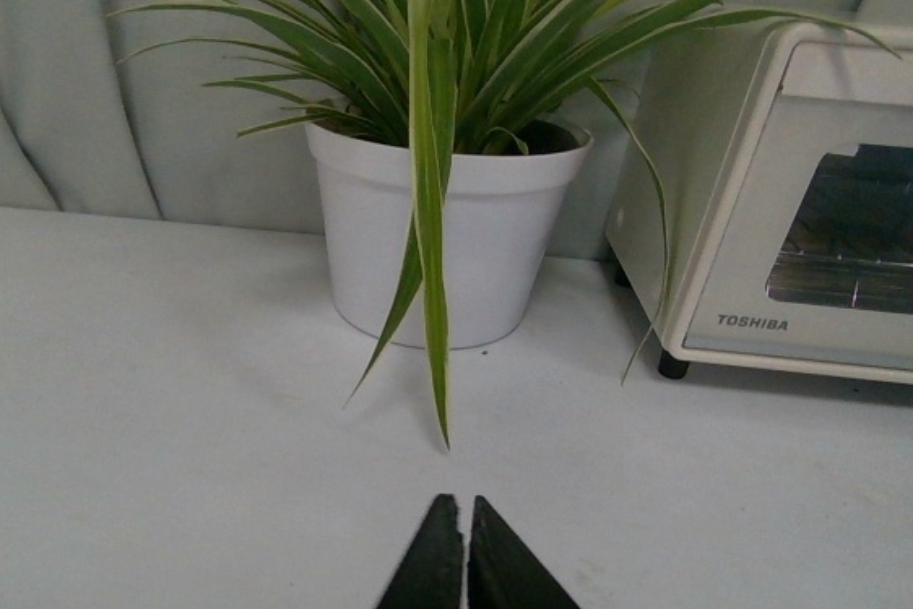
Looking at the image, how far left or right of the fingertips is the oven located at (x=783, y=208)?
Answer: right: 19.2 cm
Going 50 cm along the direction the fingers point: short of the oven located at (x=783, y=208) still?
Answer: no
